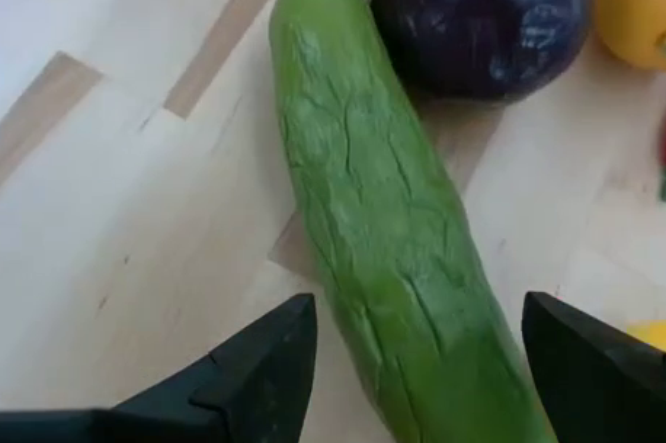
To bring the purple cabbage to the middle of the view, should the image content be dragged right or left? left
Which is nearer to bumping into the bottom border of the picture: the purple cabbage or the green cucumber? the green cucumber
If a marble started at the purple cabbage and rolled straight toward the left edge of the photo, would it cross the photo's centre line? yes
